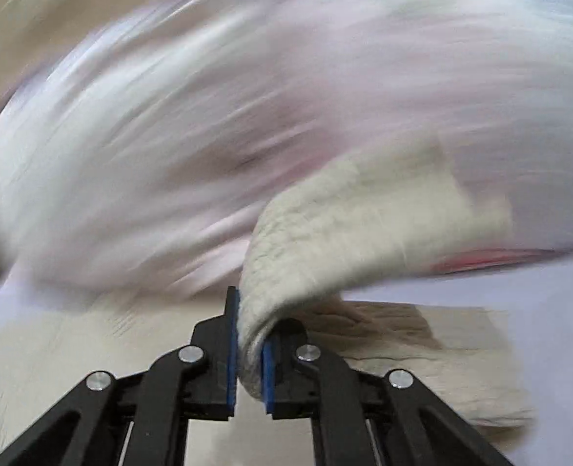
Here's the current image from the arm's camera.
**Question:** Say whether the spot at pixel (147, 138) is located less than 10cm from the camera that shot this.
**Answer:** no

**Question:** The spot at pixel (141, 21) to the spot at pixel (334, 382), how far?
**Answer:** 40.2cm

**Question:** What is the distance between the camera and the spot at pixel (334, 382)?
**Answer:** 6.8cm

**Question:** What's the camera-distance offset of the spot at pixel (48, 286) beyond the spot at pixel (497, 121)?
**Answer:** 17.6cm

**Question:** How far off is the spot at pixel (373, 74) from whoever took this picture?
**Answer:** 25.0cm

